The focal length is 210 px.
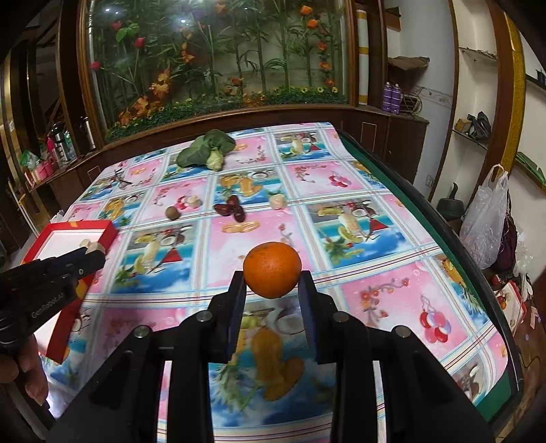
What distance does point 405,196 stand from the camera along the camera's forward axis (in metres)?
0.32

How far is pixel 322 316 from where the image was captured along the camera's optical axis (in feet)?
0.26

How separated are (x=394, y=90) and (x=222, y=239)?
4.516ft

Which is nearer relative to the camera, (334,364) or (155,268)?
(334,364)

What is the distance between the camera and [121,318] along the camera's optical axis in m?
0.18

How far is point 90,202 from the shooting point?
1.275ft

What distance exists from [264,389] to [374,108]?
1.52 metres

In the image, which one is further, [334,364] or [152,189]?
[152,189]

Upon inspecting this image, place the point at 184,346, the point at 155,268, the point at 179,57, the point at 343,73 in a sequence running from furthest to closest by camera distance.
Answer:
the point at 343,73 → the point at 179,57 → the point at 155,268 → the point at 184,346

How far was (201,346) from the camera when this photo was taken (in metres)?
0.06

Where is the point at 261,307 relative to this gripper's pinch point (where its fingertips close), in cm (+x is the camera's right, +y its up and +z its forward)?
(-1.0, -4.3, 6.3)

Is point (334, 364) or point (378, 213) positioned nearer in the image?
point (334, 364)

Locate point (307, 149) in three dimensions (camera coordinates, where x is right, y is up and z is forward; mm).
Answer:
(89, 183, 479)

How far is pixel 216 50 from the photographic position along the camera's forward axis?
872 millimetres

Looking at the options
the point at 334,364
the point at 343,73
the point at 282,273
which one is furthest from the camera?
the point at 343,73

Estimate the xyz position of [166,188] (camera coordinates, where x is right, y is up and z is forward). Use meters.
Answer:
(-0.213, 0.074, 0.390)

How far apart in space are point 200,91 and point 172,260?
47.15 inches

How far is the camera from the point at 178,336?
2.47 inches

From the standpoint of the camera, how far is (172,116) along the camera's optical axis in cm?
106.3

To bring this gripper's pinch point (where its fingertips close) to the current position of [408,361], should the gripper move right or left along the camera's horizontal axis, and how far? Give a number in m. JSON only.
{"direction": "right", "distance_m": 0.045}

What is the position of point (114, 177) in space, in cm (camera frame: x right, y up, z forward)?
(-45.4, 13.9, 47.8)

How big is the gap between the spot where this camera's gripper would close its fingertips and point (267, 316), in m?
0.07

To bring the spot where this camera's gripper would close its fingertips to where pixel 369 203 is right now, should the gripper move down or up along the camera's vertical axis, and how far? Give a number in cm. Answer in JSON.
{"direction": "up", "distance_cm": 7.0}

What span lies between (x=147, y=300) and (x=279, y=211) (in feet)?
0.70

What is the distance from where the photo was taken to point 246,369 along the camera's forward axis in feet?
0.47

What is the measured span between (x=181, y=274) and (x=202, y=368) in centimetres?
19.4

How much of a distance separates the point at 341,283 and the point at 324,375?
98 mm
